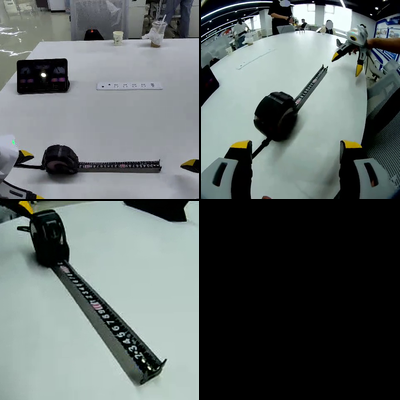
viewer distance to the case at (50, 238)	29.4 cm
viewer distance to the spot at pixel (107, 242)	38.0 cm
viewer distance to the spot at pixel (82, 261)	32.5 cm
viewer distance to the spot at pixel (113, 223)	47.0 cm
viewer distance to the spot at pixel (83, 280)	27.3 cm
